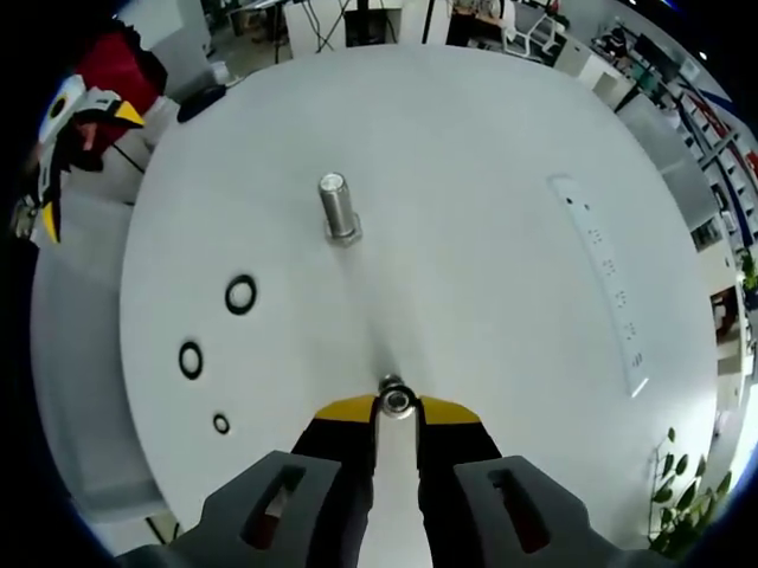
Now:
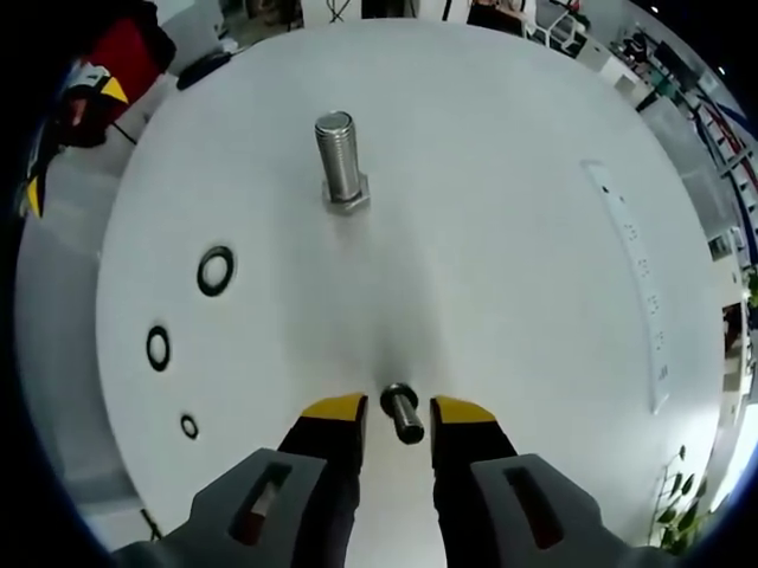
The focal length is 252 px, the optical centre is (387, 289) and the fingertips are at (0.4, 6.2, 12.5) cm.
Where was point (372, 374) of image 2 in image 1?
[373, 378]
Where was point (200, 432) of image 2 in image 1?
[232, 427]
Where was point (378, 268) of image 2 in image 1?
[371, 288]
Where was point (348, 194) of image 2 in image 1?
[345, 231]
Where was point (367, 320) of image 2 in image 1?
[365, 333]
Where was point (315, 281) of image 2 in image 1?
[323, 301]
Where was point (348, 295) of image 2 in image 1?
[350, 312]
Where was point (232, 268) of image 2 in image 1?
[256, 291]
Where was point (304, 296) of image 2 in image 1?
[315, 313]
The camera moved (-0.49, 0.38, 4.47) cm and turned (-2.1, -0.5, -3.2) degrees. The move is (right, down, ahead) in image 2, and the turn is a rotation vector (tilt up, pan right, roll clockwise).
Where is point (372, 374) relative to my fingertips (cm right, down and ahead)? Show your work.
Same point in image 1: (373, 378)
Lens distortion: small
Without the rotation = (373, 378) rotated by (2.1, 0.5, 3.2) degrees = (371, 367)
Shift in y = 367 - 374 = -7 px, too small to triangulate
Depth ≈ 13.4 cm
Right of the camera ≈ -0.9 cm
Down from the camera ≈ 4.7 cm
Offset = (right, down, depth) - fingertips = (-0.9, 4.7, 13.4) - (0.4, 6.2, 12.5) = (-1.3, -1.5, 0.9) cm
Between the fingers? maybe
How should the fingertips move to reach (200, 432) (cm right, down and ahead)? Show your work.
Same point in image 1: (232, 427)
Lens distortion: too large to triangulate
Depth ≈ 11.7 cm
Right of the camera ≈ -13.0 cm
Down from the camera ≈ 9.9 cm
Offset = (right, down, depth) - fingertips = (-13.0, 9.9, 11.7) - (0.4, 6.2, 12.5) = (-13.4, 3.7, -0.8) cm
Between the fingers? no
